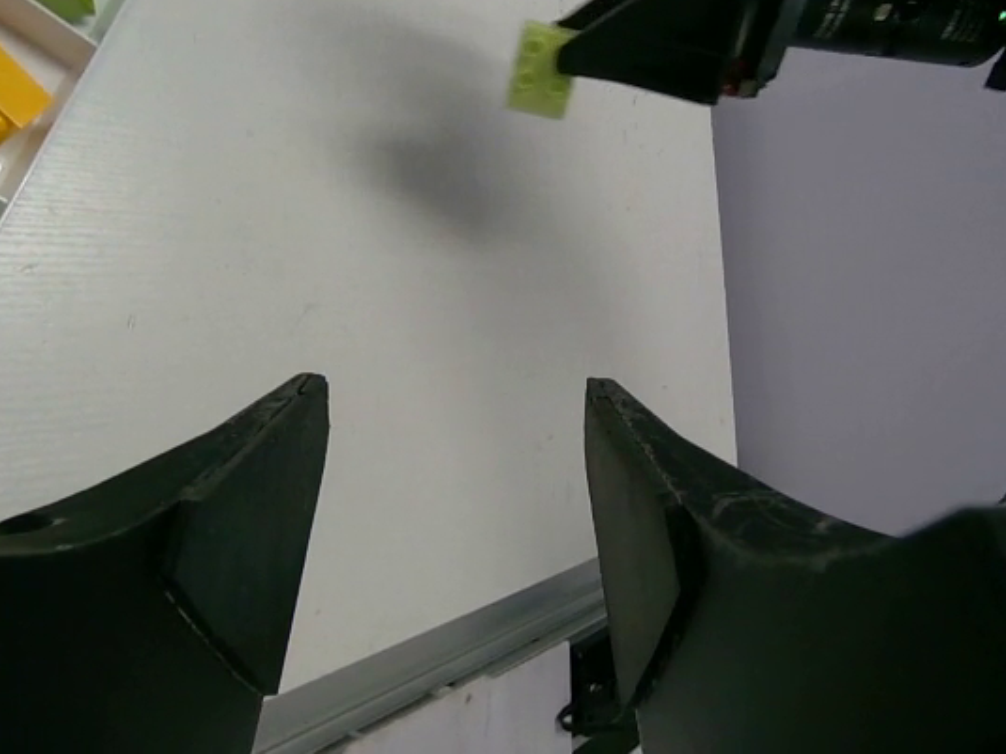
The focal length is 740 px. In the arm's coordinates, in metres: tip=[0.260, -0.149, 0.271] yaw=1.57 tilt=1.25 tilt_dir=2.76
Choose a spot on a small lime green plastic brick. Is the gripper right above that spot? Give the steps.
Small lime green plastic brick: at (538, 91)
Where the gripper would land: (27, 421)
Error right in the image ~ 0.164 m
Error up in the image ~ 0.164 m
Image right, in the arm's axes = (cos(yaw), sin(yaw)) = (cos(1.57), sin(1.57)) = (0.001, 1.000)
Image up, in the arm's axes = (-sin(yaw), cos(yaw)) = (-1.000, 0.001)
Move = error right * image right + error up * image up = 0.164 * (0.001, 1.000) + 0.164 * (-1.000, 0.001) = (-0.164, 0.164) m
Target = tip + move = (0.260, -0.149) + (-0.164, 0.164) = (0.096, 0.015) m
Distance to move = sqrt((-0.164)**2 + 0.164**2) = 0.232 m
Lined up (within 0.02 m)? 0.232 >= 0.02, so no
